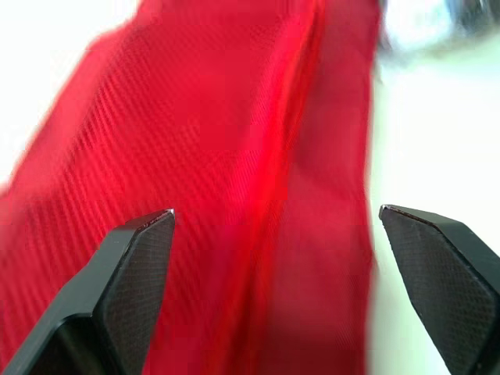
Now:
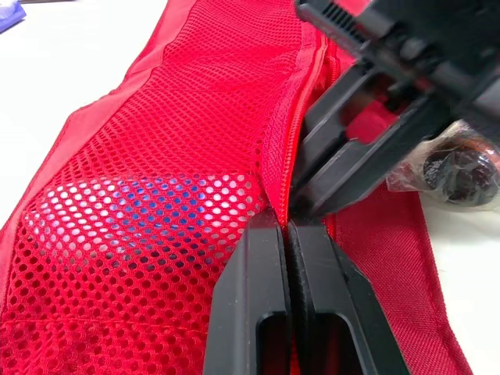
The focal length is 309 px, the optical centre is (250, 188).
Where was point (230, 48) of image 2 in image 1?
out of view
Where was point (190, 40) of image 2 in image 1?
out of view
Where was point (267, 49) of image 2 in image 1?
out of view
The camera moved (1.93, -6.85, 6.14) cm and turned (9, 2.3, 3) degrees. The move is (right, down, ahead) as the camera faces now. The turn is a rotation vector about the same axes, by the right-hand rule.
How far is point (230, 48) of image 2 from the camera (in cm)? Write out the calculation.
In image 1: out of view, so can't triangulate
Estimated depth ≈ 18.1 cm
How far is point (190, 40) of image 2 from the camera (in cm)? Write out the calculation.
In image 1: out of view, so can't triangulate
Estimated depth ≈ 19.4 cm
